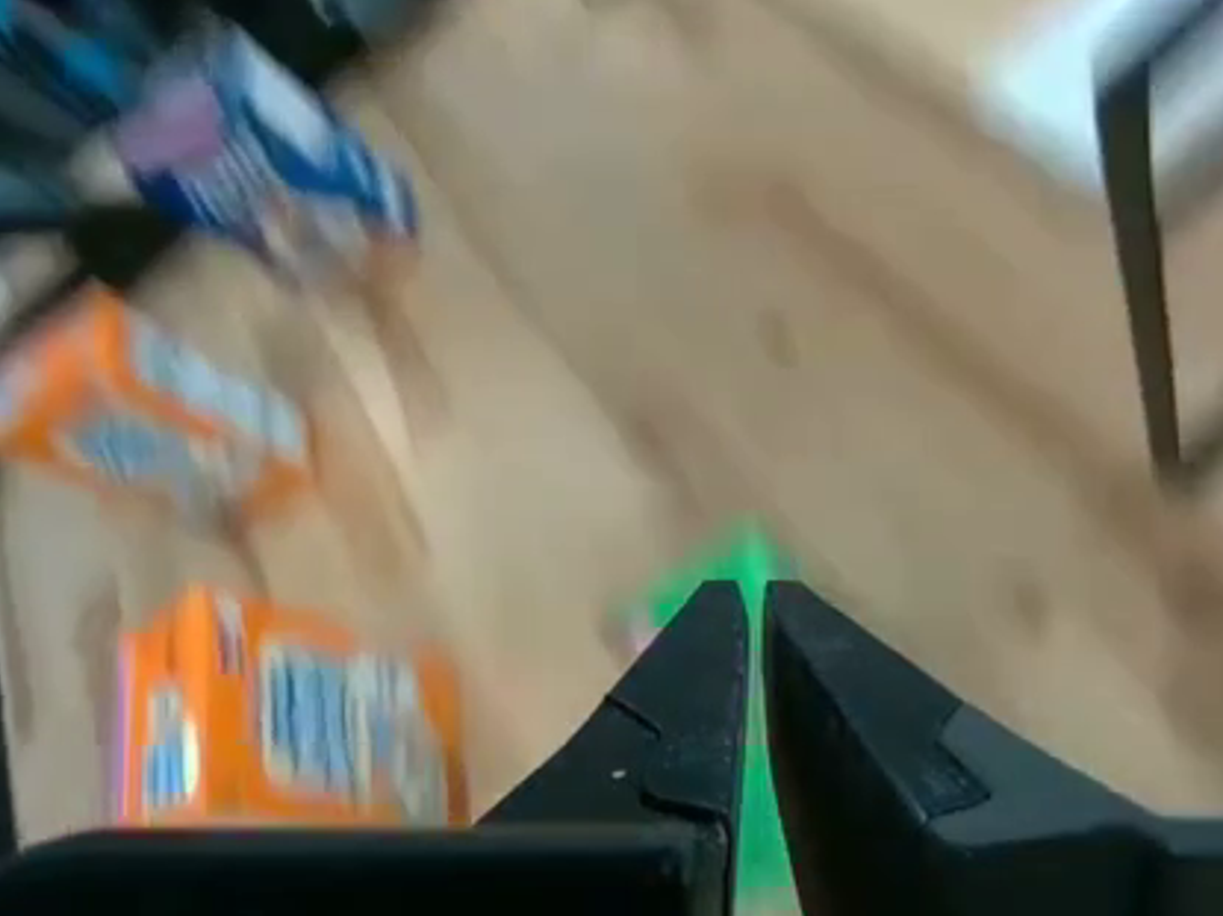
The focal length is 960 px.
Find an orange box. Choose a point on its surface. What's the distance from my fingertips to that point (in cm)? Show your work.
Where the fingertips would meet: at (771, 632), depth ≈ 10.9 cm
Orange box: at (287, 726), depth ≈ 30.1 cm
Ahead = object depth - fingertip depth = 30.1 - 10.9 = 19.2 cm
Right of the fingertips ≈ -13.4 cm
Down from the fingertips ≈ 6.3 cm
Distance = sqrt(ahead^2 + right^2 + down^2) = sqrt(19.2^2 + (-13.4)^2 + 6.3^2) = 24.2 cm
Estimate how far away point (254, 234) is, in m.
0.477
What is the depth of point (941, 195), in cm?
36.9
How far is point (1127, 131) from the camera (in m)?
0.164
